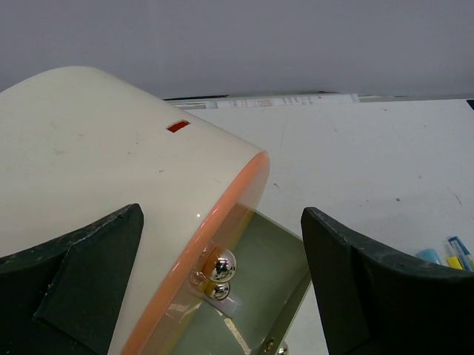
Which side of the fingers is the yellow marker seen at (x=453, y=260) on, and how far over (inches)? Answer in JSON. Positive means right. -> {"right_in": 13.2}
Would the gripper still be short of the yellow marker seen at (x=453, y=260) after advancing 1.7 inches in the direction it points? Answer in JSON. -> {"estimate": true}
